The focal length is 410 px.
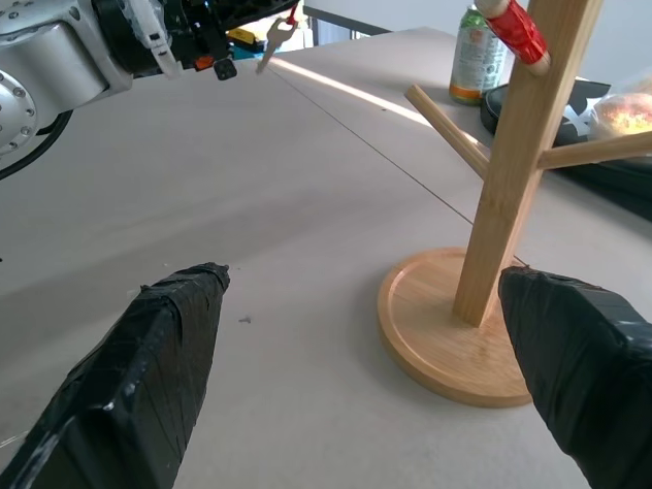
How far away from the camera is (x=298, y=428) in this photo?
21.5 cm

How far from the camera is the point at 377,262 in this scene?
12.17 inches

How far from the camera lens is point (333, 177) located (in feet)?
1.321

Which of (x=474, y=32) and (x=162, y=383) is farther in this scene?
(x=474, y=32)

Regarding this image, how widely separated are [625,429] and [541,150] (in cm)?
14.0

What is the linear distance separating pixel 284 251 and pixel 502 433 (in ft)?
0.631

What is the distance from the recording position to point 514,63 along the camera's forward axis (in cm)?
16.2

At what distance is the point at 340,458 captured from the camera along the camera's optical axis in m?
0.203

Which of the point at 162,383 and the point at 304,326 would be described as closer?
the point at 162,383

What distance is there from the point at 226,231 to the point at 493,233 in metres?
0.218

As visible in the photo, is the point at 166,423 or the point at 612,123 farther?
the point at 612,123

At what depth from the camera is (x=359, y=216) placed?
1.161ft

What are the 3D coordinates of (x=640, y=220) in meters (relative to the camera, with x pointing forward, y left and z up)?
(0.337, -0.260, 0.020)

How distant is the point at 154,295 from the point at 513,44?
143 mm

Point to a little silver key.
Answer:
(273, 34)

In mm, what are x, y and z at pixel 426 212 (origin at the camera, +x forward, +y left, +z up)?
(355, -87, 28)

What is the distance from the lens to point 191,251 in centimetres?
32.6

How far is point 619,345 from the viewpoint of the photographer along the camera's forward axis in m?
0.062
